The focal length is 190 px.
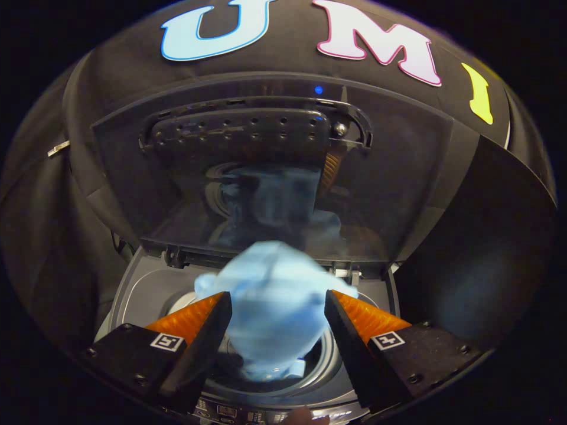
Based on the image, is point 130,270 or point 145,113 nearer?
point 145,113

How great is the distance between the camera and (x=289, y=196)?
0.550 feet

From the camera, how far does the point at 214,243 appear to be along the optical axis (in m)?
0.222

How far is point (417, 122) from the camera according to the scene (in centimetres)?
11.2

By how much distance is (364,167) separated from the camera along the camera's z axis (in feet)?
0.477

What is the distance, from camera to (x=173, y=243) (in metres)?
0.230

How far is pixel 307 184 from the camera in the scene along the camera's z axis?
0.157 metres

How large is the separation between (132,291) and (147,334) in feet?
0.690

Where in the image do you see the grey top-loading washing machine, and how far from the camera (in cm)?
(133,295), 18.7 cm

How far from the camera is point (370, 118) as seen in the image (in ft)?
0.388

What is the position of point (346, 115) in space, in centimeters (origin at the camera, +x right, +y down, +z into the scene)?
(4.7, -8.2, 12.0)

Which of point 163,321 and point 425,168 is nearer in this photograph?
point 163,321

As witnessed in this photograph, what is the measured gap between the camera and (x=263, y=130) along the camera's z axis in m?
0.125

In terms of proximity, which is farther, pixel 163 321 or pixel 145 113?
pixel 145 113

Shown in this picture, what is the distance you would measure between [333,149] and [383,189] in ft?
0.209

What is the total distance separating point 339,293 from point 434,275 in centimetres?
13.6

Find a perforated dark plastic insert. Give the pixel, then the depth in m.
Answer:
(245, 133), 0.126 m

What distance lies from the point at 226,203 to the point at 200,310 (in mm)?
110

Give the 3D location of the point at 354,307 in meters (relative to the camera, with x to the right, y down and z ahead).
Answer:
(0.048, 0.072, 0.109)
